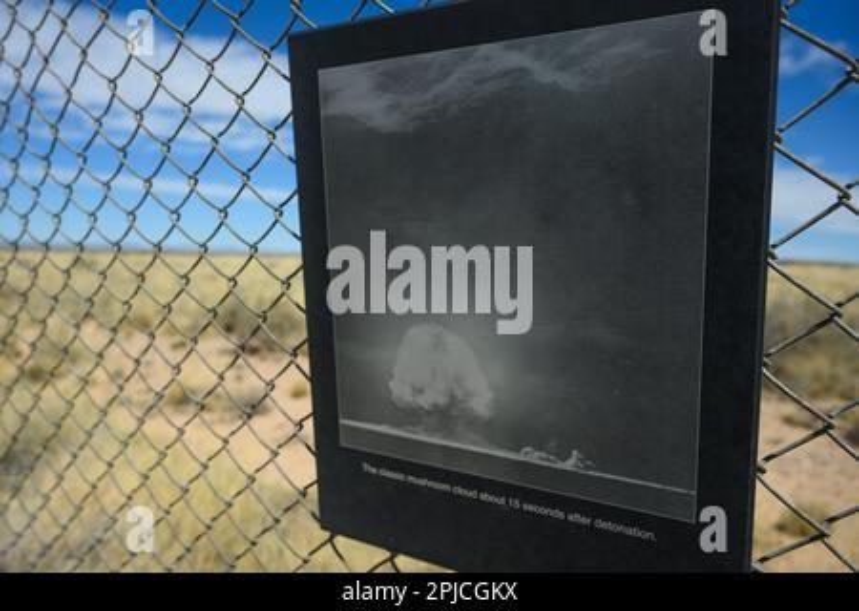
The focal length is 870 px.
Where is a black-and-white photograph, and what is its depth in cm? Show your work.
Pixel: (579, 277)
Edge pixels: (510, 41), (552, 491)
Size in the image = √((552 - 510)² + (491 - 41)²) = 452 px
Real size ≈ 41.0 cm
Depth = focal length × real size / size in the image = 870 × 41.0 / 452 = 78.9 cm
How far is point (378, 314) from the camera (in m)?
0.83
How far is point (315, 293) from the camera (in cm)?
85.8
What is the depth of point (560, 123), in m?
0.78
